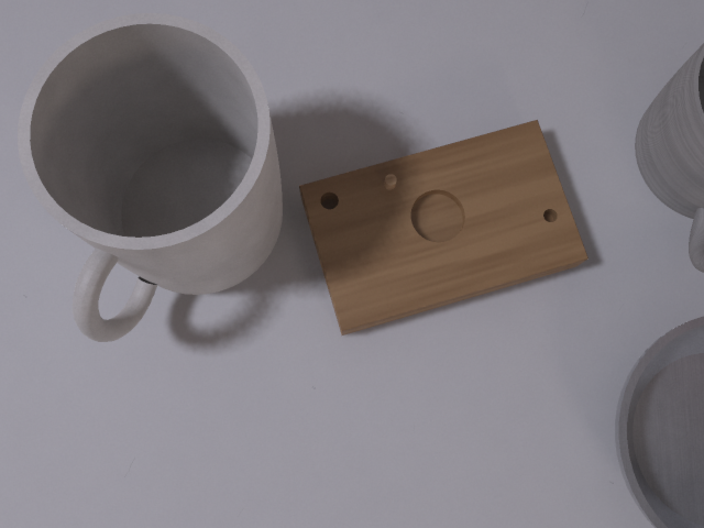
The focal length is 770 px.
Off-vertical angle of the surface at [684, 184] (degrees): 2
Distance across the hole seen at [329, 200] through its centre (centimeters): 0.9
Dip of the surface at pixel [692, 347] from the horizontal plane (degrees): 50
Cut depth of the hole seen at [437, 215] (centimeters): 0.7
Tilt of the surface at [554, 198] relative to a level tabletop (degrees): 0
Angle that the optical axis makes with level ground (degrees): 78
